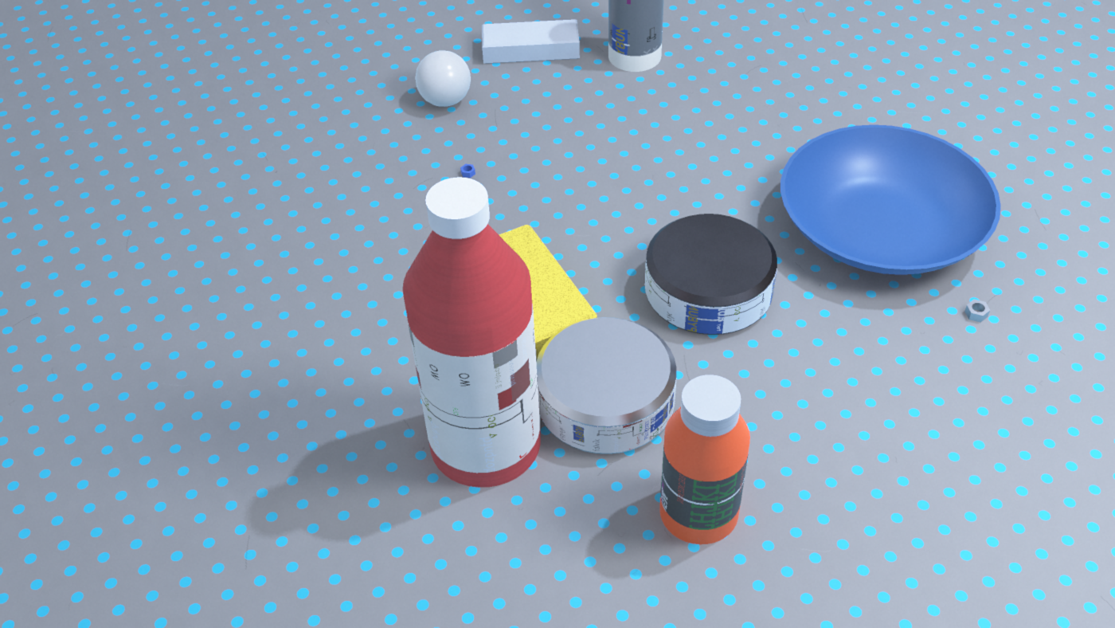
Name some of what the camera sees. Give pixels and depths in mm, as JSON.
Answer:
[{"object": "bowl", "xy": [890, 198], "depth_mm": 860}, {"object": "can", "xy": [710, 273], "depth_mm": 772}]

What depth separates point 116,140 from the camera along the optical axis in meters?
0.934

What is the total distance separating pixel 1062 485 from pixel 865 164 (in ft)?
0.918

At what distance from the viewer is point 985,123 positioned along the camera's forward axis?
36.25 inches

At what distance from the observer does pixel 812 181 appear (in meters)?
0.860

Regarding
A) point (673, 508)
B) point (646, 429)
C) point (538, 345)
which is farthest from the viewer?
point (538, 345)

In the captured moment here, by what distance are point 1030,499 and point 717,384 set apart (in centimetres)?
21.3

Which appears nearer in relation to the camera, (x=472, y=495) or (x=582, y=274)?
(x=472, y=495)

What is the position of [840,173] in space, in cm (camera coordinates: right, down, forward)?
(20.4, -10.1, 87.0)

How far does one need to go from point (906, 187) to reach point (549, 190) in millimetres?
256

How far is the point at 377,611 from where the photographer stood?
655mm

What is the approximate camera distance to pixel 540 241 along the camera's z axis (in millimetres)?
810

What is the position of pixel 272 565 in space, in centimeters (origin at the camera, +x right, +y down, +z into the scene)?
(-15.9, 14.0, 67.6)

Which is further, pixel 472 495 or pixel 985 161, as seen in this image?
pixel 985 161

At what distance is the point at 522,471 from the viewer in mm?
711

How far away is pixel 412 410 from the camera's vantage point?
74.8 centimetres

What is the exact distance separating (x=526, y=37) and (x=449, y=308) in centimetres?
43.9

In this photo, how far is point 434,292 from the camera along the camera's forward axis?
60.4 cm
